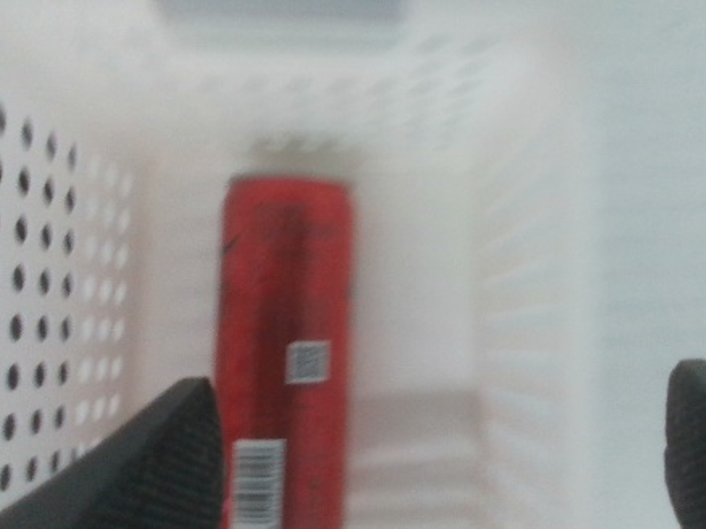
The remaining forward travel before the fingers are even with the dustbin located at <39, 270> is 12.5 cm.
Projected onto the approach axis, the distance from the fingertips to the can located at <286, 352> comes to 12.4 cm.
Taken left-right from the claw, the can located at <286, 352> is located 5.3 cm to the left.
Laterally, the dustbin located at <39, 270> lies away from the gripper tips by 13.3 cm to the left.
